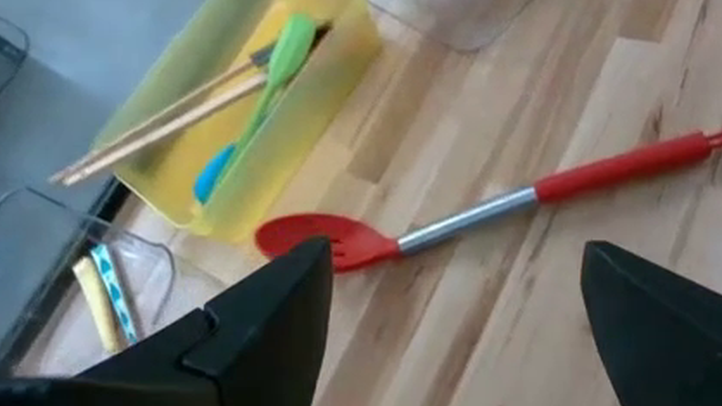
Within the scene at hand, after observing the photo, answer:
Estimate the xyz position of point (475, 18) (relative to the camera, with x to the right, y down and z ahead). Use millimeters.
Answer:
(103, -165, 484)

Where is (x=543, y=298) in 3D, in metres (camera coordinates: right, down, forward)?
(0.119, 0.062, 0.361)

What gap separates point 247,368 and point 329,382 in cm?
35.9

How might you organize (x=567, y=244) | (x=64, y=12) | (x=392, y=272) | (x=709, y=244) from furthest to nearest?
(x=64, y=12) → (x=392, y=272) → (x=567, y=244) → (x=709, y=244)

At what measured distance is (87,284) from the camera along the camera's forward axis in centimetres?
54.6

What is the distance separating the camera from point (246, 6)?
1.980ft

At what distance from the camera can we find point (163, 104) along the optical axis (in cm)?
57.4

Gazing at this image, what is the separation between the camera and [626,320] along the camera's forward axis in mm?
85

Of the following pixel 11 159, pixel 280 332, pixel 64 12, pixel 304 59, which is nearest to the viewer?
pixel 280 332

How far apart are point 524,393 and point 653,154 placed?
6.81 inches

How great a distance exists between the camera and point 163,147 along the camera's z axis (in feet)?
1.946

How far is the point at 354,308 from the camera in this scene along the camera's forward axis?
425 millimetres

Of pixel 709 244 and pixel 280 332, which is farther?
pixel 709 244

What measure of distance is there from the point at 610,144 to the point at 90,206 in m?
0.497

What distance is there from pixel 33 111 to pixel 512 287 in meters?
2.677

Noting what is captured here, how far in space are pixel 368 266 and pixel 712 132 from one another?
0.259 meters

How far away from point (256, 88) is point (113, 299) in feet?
0.769

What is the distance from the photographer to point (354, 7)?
48.0 cm

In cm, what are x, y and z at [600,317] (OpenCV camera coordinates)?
(4.1, 2.0, 9.5)

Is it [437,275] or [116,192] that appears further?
[116,192]

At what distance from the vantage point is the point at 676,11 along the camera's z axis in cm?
39.6

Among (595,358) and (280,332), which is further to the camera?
(595,358)

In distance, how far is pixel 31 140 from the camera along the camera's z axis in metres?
2.435
